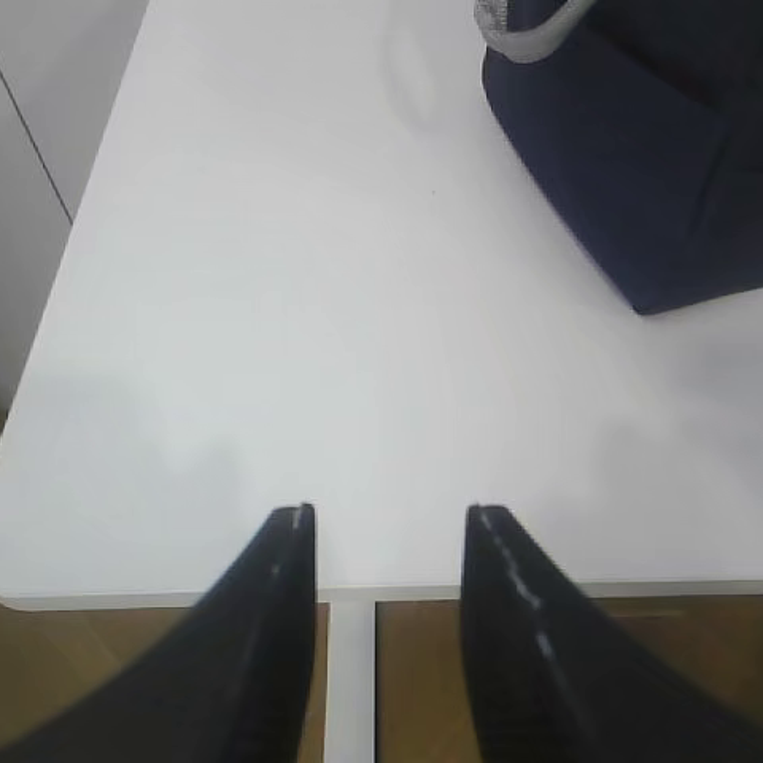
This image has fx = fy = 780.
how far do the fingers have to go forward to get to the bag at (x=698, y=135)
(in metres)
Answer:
0.25 metres in the pointing direction.
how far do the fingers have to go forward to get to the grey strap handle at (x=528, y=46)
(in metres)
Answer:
0.29 metres in the pointing direction.
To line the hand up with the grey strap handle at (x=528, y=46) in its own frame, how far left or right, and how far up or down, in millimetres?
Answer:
You'd move 66 millimetres right and 79 millimetres up.
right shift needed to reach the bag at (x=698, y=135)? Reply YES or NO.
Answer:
YES
